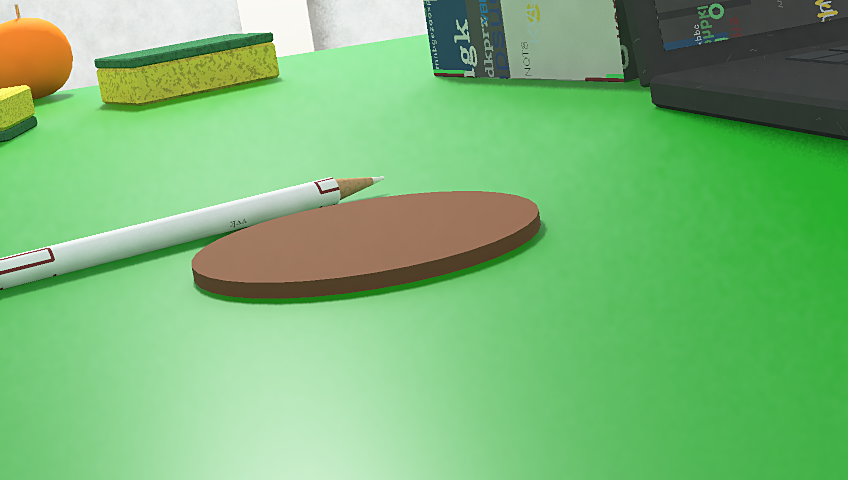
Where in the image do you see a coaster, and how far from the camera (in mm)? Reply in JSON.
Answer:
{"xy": [366, 244], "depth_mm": 353}

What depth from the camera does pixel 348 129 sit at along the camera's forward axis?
0.600 metres

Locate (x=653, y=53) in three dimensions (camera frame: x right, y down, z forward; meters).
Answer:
(0.089, -0.072, 0.530)

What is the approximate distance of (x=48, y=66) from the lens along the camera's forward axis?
38.83 inches

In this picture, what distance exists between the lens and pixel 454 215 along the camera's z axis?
37.2cm

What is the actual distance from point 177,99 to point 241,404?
0.616 meters

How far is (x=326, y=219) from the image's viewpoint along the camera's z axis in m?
0.392

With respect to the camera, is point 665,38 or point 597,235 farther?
point 665,38

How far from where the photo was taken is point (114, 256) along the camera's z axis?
0.396 m

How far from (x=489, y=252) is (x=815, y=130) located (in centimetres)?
14.3

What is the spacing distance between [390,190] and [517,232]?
0.108 metres

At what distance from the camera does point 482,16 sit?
2.298ft

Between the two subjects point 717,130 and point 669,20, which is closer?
point 717,130

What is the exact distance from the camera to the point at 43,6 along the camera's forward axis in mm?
4504

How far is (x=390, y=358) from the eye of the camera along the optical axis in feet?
0.883

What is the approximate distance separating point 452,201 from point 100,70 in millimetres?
544

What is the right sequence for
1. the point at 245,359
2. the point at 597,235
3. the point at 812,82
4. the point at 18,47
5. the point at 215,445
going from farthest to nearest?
the point at 18,47, the point at 812,82, the point at 597,235, the point at 245,359, the point at 215,445

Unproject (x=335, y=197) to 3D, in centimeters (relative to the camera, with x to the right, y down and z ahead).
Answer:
(-2.8, -1.3, 43.0)
